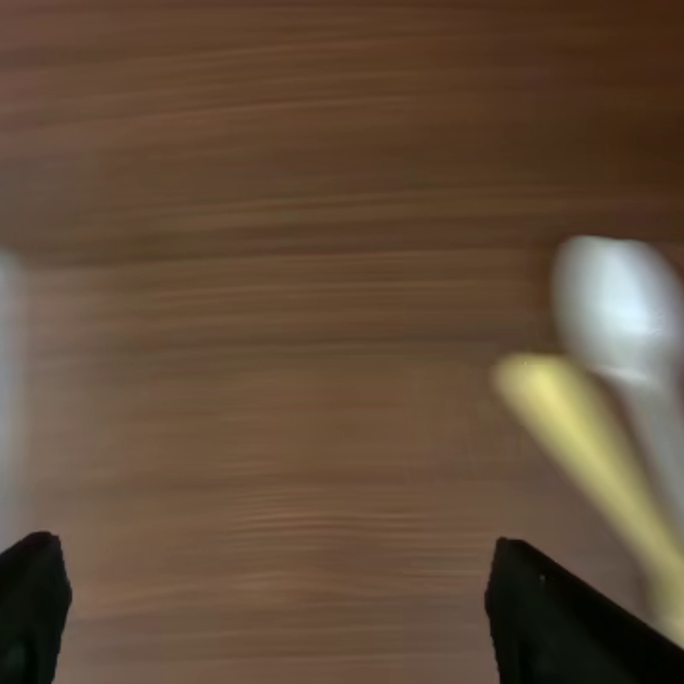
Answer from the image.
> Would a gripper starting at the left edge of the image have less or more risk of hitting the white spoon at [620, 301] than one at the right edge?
less
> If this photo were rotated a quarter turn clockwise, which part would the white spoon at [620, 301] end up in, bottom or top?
bottom
